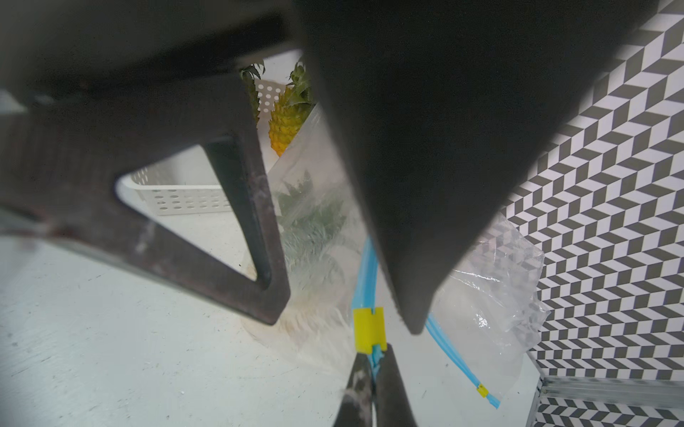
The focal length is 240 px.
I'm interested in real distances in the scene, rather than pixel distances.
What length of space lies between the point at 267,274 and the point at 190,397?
0.30m

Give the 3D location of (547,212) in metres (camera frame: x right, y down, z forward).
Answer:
(0.387, -0.015, 0.478)

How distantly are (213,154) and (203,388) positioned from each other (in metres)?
0.32

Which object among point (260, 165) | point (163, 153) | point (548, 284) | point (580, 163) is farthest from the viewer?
point (548, 284)

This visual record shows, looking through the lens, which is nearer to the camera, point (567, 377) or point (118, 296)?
point (118, 296)

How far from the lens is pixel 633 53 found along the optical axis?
1.091 ft

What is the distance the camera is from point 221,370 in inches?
11.79

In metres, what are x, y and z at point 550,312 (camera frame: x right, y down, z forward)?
(0.442, 0.192, 0.538)

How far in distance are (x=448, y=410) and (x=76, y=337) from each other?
525mm

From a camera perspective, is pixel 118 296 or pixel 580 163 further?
pixel 580 163

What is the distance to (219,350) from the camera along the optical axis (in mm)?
307

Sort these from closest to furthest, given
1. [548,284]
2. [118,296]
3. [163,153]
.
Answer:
[163,153]
[118,296]
[548,284]

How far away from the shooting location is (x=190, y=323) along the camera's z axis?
0.30 m

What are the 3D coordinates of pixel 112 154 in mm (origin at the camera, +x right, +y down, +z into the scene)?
(-47, -12, 47)

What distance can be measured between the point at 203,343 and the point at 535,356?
2.366 feet

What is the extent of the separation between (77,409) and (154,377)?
6.0 cm

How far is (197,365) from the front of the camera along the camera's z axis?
0.29 m

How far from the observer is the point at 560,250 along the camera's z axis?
0.49 m

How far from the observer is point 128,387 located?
259 mm

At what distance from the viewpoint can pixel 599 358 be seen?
0.50 metres

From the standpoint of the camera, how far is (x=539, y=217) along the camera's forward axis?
1.605 ft

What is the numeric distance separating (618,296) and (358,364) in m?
0.63

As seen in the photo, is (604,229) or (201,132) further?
(604,229)
